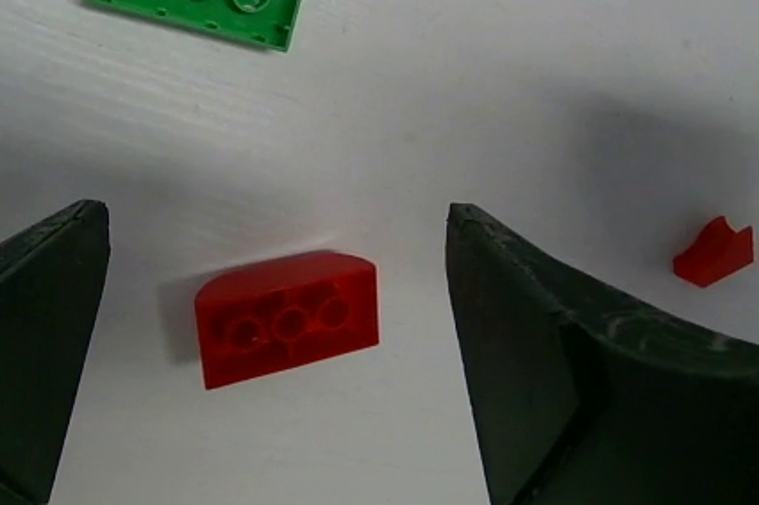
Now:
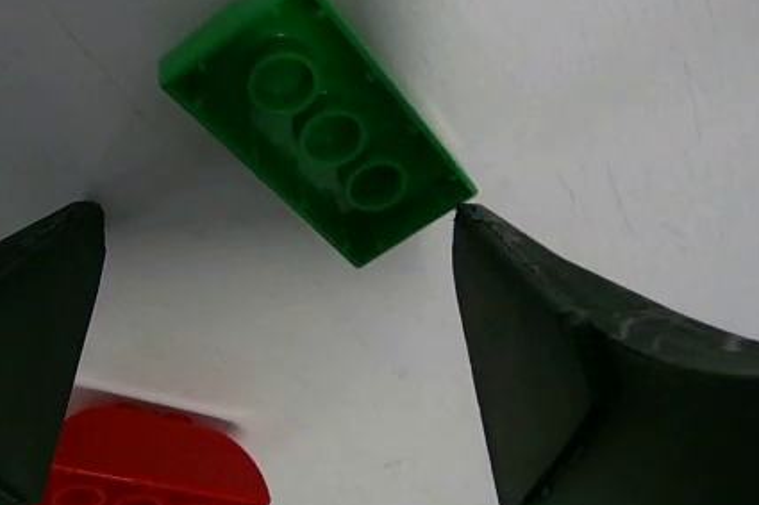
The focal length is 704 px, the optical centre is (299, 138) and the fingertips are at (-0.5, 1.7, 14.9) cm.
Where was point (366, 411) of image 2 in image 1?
[413, 181]
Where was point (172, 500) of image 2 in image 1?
[310, 302]
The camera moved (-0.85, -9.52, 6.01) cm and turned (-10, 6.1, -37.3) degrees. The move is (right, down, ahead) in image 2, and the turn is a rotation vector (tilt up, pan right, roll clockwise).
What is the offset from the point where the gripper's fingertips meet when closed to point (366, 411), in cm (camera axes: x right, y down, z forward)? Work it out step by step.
Match in image 1: (413, 181)
Lens distortion: small
Without the rotation = (413, 181) rotated by (10, -6.1, 37.3) degrees = (332, 103)
Shift in y = 103 - 411 = -308 px
Pixels from centre = 103 - 138 = -35 px
Depth = (focal length * move down - pixels from centre * move ahead) / shift = (704 * (-9.52) - (-35) * 6.01) / (-308) = (-6702.08 - (-210.35)) / (-308) = -6491.73 / (-308) = 21.1 cm
Right of the camera = (x - centre x) * depth / focal length = (366 - 299) * 21.1 / 704 = 2.0 cm
Down from the camera = (y - centre y) * depth / focal length = (411 - 138) * 21.1 / 704 = 8.2 cm
Offset = (right, down, depth) - fingertips = (2.0, 8.2, 21.1) - (-0.5, 1.7, 14.9) = (2.5, 6.5, 6.2) cm
Between the fingers? no
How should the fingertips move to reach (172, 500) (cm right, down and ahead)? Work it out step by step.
Match in image 1: (310, 302)
Lens distortion: small
Without the rotation = (310, 302) rotated by (10, -6.1, 37.3) degrees = (178, 136)
Shift in y = 136 - 500 = -364 px
Pixels from centre = 136 - 138 = -2 px
Depth = (focal length * move down - pixels from centre * move ahead) / shift = (704 * (-9.52) - (-2) * 6.01) / (-364) = (-6702.08 - (-12.02)) / (-364) = -6690.06 / (-364) = 18.4 cm
Right of the camera ≈ -3.4 cm
Down from the camera ≈ 9.6 cm
Offset = (right, down, depth) - fingertips = (-3.4, 9.6, 18.4) - (-0.5, 1.7, 14.9) = (-2.9, 7.9, 3.5) cm
Between the fingers? no
